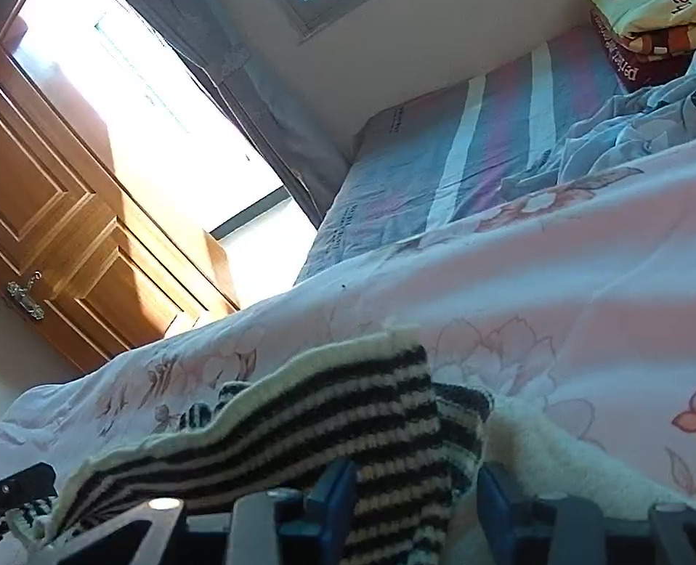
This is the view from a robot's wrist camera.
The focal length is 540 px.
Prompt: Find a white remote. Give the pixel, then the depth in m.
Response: White remote not visible.

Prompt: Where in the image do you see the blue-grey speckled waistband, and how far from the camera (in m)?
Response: Not visible.

Prompt: Depth estimate for the wooden door seen at x=32, y=216, please. Give it in m. Digits only.
Response: 1.95

